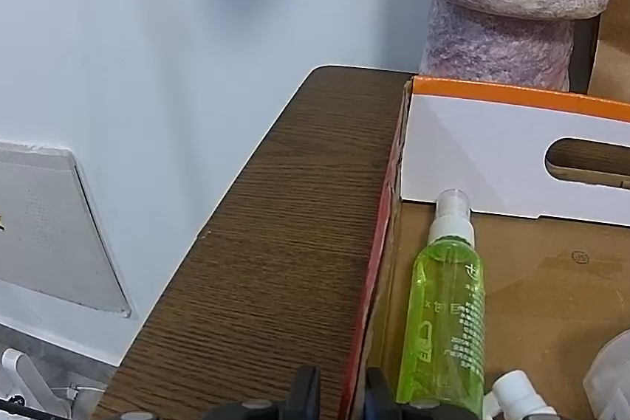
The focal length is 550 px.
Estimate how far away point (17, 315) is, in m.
1.020
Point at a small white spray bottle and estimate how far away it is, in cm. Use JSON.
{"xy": [518, 393], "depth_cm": 19.6}
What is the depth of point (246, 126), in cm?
55.5
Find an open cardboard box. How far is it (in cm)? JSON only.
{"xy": [589, 164], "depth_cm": 28.5}
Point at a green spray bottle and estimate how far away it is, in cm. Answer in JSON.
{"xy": [444, 319], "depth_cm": 20.9}
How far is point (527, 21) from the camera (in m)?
0.303
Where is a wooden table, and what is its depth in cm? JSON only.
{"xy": [271, 231], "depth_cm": 29.6}
